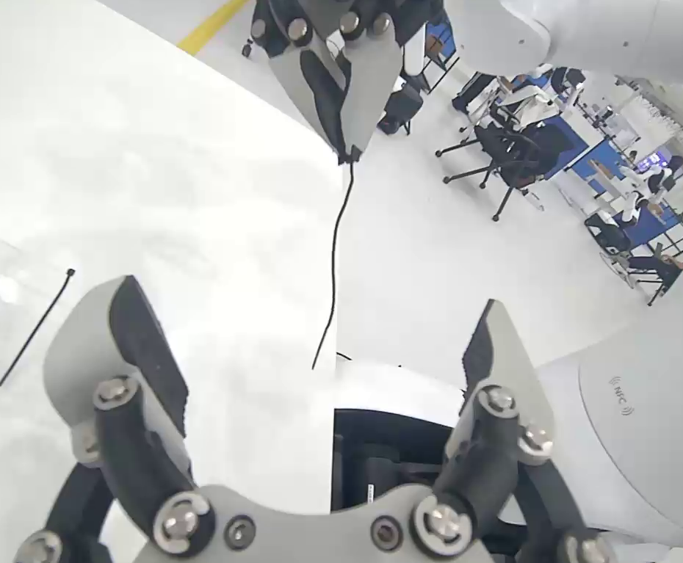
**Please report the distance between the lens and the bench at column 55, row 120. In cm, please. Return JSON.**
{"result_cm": 34.8}

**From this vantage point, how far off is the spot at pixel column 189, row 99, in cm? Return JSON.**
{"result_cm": 50.5}

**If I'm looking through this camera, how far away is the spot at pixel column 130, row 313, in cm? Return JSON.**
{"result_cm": 9.0}

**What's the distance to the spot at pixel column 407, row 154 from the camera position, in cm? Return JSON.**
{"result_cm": 270.5}

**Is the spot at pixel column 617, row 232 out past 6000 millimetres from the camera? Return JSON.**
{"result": false}

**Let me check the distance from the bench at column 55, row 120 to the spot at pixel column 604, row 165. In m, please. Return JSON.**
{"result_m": 5.848}

